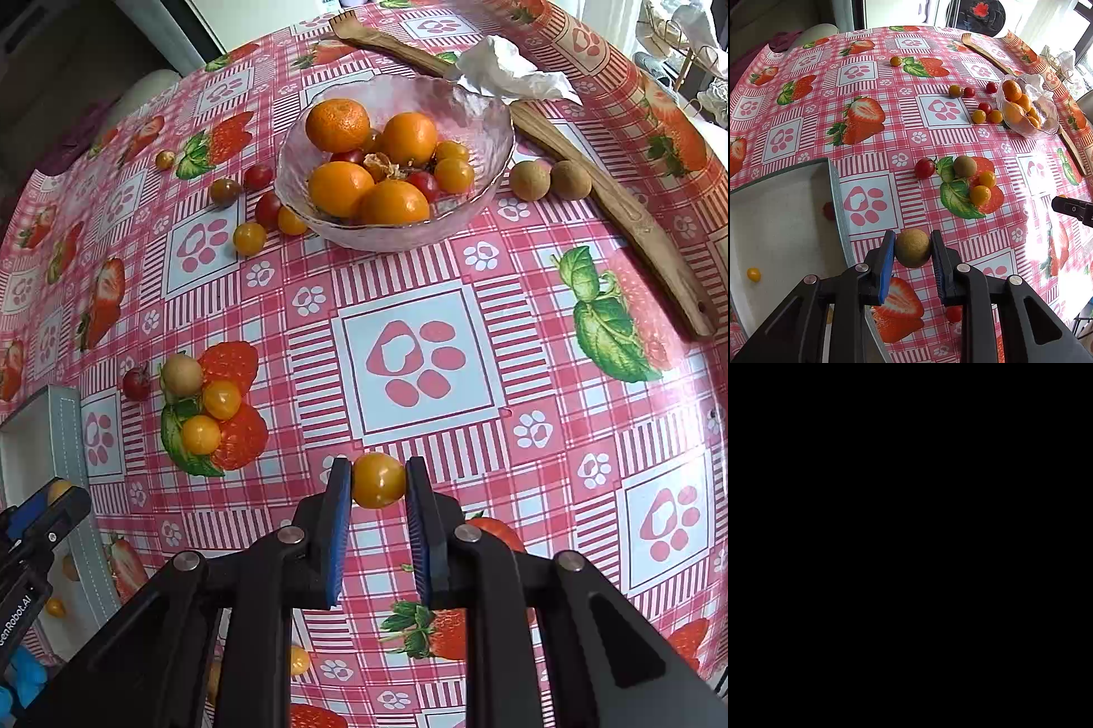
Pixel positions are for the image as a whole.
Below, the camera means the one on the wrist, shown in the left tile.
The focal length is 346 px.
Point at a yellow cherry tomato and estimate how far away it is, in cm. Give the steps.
Position in the image: (378, 479)
Edge pixels: (378, 452), (378, 509)
Size in the image = 509 - 452 = 57 px
Physical size ~ 2.0 cm
Depth = focal length * physical size / size in the image = 346 * 2.0 / 57 = 12.1 cm
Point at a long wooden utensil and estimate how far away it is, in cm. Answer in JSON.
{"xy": [609, 196], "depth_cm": 15.2}
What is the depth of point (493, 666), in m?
0.04
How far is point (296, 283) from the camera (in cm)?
18.9
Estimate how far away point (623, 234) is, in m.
0.15
